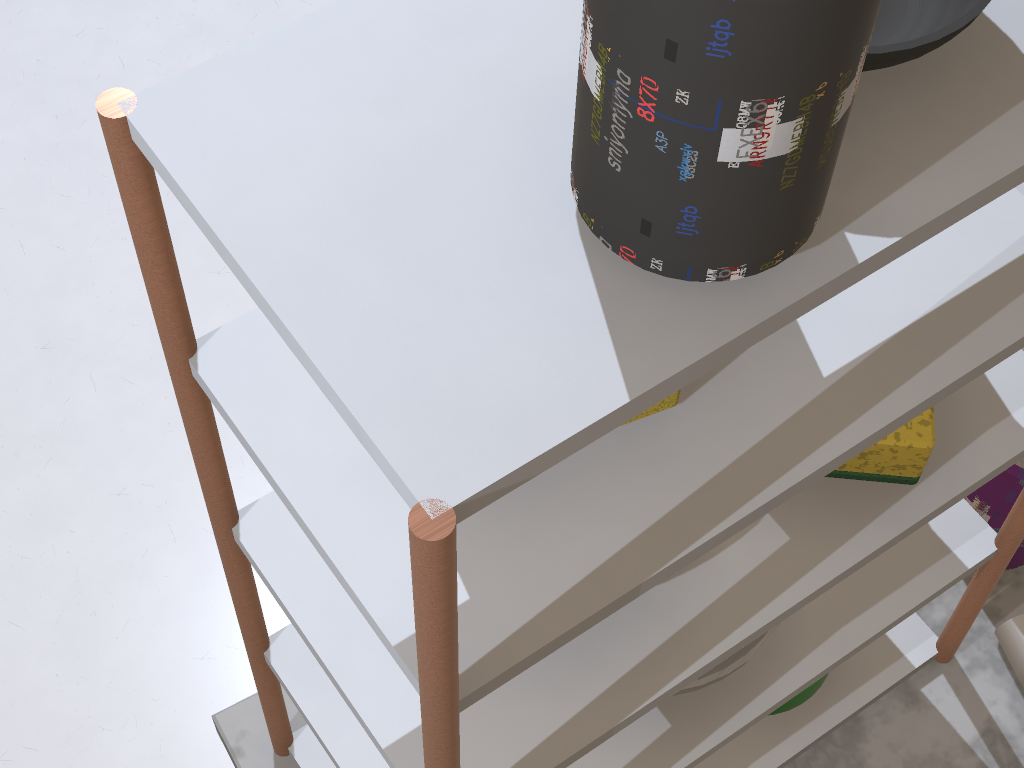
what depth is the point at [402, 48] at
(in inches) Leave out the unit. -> 21.4
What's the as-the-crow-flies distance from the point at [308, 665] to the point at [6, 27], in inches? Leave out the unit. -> 64.5
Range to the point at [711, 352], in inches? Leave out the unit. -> 19.0
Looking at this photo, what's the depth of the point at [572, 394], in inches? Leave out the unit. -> 18.6
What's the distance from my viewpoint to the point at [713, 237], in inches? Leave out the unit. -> 18.5
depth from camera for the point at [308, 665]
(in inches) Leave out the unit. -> 34.3
